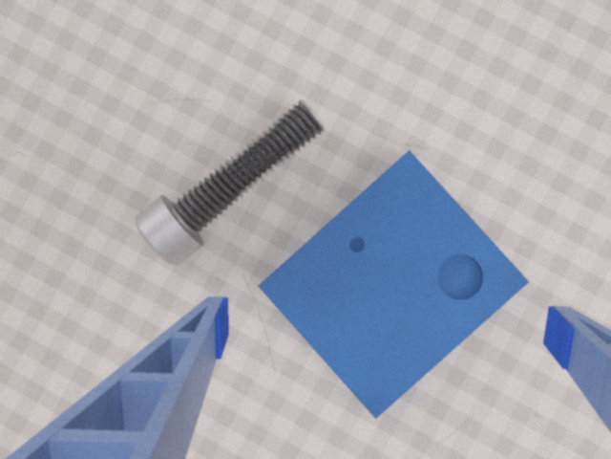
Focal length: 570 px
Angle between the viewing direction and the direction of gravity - 2°
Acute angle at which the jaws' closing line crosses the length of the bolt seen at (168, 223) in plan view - 40°
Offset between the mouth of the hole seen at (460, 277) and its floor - 4 mm
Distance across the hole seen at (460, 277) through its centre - 17 mm
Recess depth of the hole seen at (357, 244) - 3 mm
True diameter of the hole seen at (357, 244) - 6 mm
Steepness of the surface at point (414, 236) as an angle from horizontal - 0°
